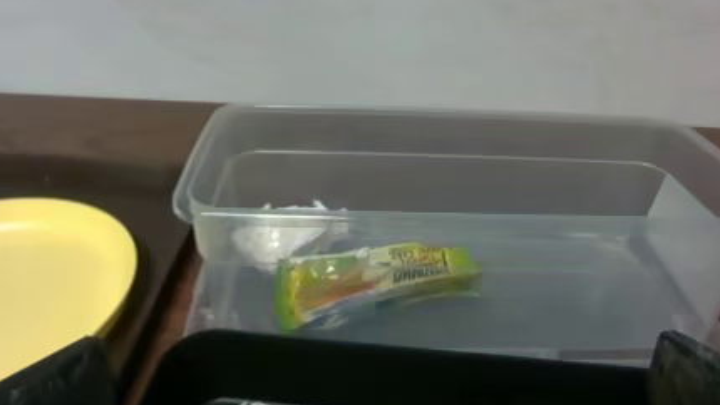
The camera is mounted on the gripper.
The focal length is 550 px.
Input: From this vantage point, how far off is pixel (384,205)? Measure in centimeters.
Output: about 38.9 centimeters
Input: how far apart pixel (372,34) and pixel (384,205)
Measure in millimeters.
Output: about 251 millimeters
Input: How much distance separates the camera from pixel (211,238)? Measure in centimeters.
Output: about 26.9 centimeters
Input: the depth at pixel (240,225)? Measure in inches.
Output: about 10.4 inches
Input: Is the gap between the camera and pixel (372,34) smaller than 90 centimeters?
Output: yes
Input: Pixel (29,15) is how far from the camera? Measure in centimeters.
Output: about 55.7 centimeters
